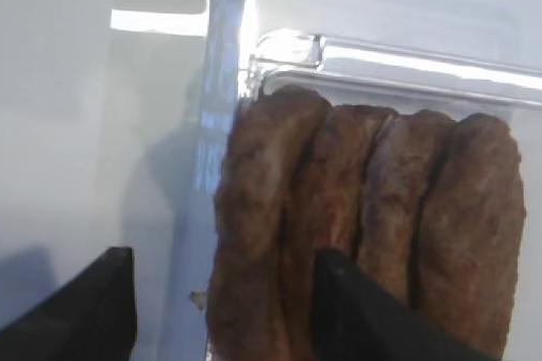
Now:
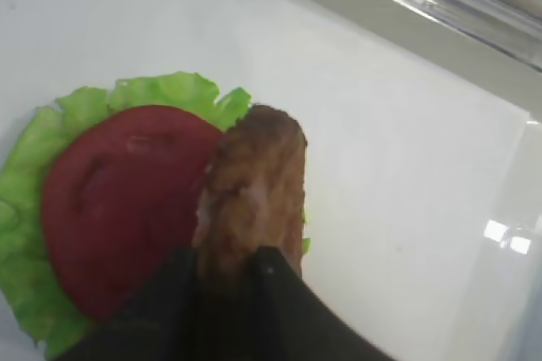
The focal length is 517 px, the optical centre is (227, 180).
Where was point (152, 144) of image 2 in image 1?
out of view
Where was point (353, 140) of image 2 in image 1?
out of view
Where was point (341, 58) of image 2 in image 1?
out of view
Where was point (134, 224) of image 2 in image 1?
out of view
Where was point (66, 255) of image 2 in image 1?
out of view
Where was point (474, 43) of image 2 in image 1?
out of view
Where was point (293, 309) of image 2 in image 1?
on the gripper
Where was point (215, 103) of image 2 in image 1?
out of view
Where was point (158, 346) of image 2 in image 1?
on the gripper
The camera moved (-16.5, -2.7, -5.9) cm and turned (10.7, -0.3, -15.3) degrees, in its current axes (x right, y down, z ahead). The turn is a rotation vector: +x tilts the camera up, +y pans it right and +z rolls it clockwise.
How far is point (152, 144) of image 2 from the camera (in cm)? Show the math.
Same point in image 1: out of view, so can't triangulate
Estimated depth ≈ 18.8 cm
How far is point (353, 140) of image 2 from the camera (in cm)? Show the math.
Same point in image 1: out of view, so can't triangulate
Estimated depth ≈ 23.3 cm
